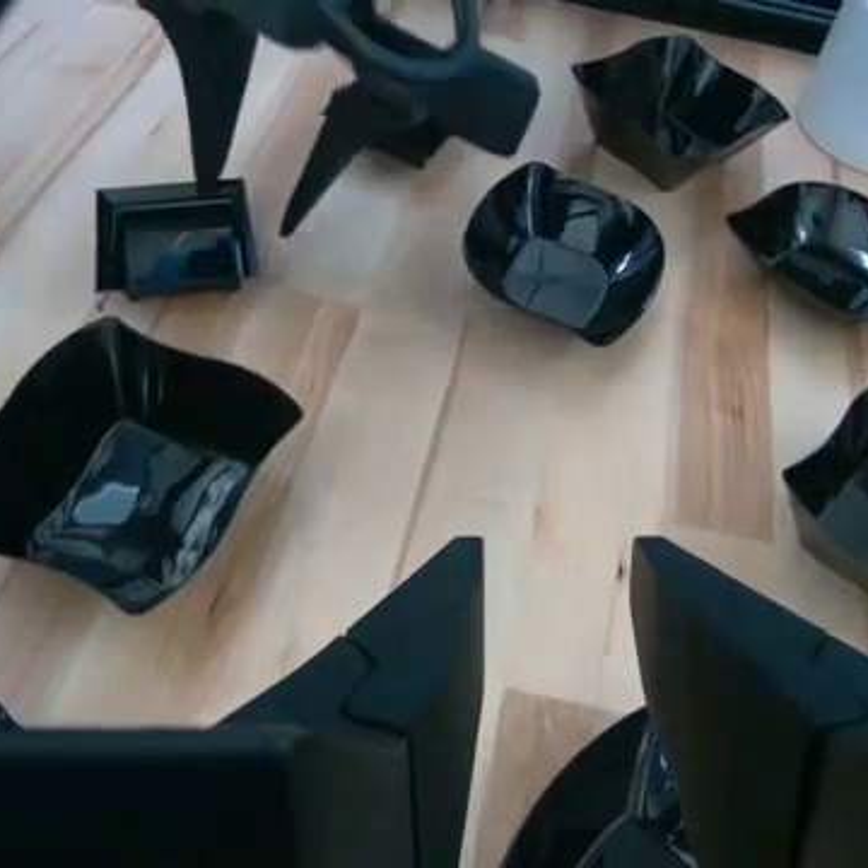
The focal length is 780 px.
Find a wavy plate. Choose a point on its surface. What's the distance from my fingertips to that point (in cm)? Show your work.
Where the fingertips would meet: pixel (565, 579), depth: about 11.0 cm
Wavy plate: pixel (119, 466), depth: about 27.7 cm
Forward = object depth - fingertip depth = 27.7 - 11.0 = 16.7 cm
Right of the fingertips: about -14.3 cm
Down from the fingertips: about -1.1 cm
Distance = sqrt(forward^2 + right^2 + down^2) = sqrt(16.7^2 + (-14.3)^2 + (-1.1)^2) = 22.0 cm
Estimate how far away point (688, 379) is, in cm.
33.3
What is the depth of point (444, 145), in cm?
40.6
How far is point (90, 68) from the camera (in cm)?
41.0
